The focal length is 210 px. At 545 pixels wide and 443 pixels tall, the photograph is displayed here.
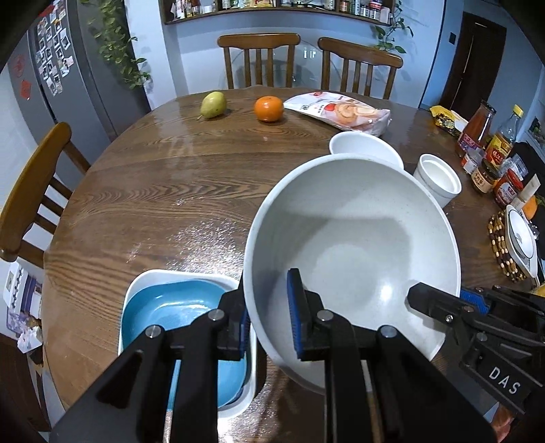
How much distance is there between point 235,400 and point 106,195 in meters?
0.38

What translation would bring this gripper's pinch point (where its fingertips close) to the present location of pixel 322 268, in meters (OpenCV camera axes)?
(0.035, -0.003, 0.014)

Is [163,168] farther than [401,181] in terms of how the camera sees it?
Yes

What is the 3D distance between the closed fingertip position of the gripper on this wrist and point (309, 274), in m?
0.03

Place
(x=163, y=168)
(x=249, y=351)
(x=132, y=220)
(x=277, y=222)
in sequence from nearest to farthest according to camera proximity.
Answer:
(x=277, y=222), (x=249, y=351), (x=132, y=220), (x=163, y=168)

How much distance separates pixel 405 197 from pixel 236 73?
4.490 feet

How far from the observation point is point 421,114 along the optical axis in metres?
0.49

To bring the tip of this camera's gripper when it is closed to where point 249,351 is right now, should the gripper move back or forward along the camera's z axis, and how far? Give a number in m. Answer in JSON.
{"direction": "forward", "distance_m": 0.026}

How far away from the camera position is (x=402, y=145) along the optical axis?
1.208 feet

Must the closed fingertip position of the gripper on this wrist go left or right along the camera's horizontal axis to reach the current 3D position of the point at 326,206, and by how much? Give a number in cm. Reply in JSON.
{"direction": "right", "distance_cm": 3.6}

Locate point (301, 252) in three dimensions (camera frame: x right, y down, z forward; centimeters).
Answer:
(1.9, 2.0, 14.0)

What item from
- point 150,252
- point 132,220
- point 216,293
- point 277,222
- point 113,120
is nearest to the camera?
point 277,222

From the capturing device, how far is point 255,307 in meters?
0.09

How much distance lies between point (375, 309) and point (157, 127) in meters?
0.55

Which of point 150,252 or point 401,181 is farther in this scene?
point 150,252

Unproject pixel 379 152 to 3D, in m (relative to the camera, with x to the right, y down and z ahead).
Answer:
(0.172, -0.114, 0.293)

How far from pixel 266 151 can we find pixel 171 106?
384mm

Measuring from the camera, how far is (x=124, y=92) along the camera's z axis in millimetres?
827

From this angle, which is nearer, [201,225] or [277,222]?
[277,222]

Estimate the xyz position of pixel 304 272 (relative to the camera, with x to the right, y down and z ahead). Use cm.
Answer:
(2.1, 3.4, 14.0)

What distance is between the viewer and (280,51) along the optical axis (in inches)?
37.31

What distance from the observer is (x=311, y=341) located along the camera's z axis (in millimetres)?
68

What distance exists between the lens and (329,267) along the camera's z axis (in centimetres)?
14.5

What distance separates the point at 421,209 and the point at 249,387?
0.658 feet

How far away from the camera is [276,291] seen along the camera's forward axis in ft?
0.38

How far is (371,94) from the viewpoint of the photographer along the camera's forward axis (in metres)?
1.15

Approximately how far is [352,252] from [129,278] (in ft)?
0.84
